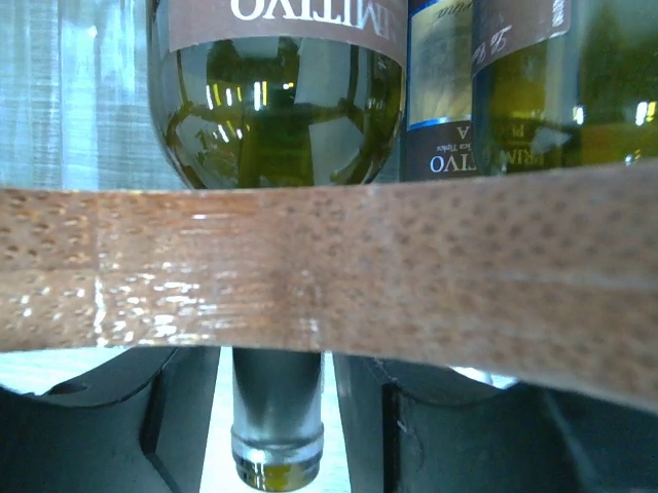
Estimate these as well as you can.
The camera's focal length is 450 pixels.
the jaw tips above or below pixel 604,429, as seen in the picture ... Above
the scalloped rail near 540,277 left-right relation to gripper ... Right
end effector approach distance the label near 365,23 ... 0.015 m
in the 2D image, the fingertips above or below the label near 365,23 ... Below
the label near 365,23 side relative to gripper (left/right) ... Right
